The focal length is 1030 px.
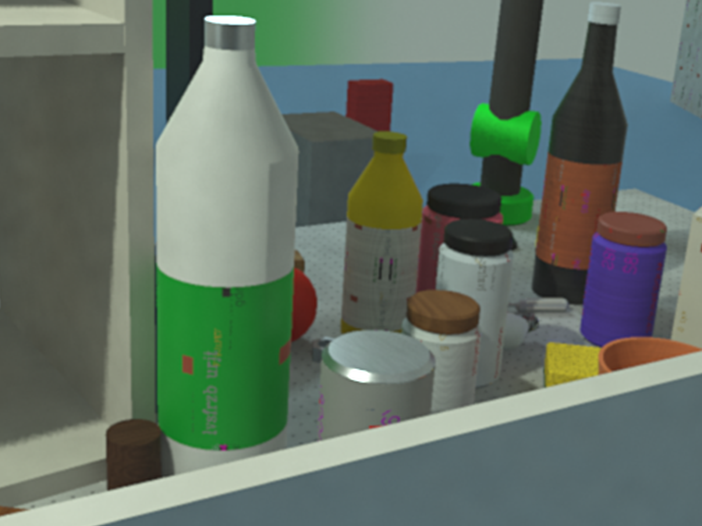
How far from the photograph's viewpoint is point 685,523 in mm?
568

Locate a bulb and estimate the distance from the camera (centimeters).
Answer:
[518, 329], 92.8 centimeters

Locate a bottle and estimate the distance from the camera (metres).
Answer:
(581, 164), 1.006 metres

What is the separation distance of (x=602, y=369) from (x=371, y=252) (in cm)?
28.5

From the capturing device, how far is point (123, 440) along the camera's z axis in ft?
2.216

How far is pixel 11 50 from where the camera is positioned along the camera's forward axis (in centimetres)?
58.6

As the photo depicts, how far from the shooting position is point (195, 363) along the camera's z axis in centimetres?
66.1

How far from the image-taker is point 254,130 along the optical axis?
62.1 cm

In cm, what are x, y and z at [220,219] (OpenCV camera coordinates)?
(-7.8, -2.6, 62.5)

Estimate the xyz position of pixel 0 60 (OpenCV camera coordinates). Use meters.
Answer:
(-0.272, -0.158, 0.820)

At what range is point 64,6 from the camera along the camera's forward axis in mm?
669

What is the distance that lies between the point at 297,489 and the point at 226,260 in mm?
237

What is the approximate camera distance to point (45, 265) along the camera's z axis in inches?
31.86

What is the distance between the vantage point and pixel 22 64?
2.555 feet
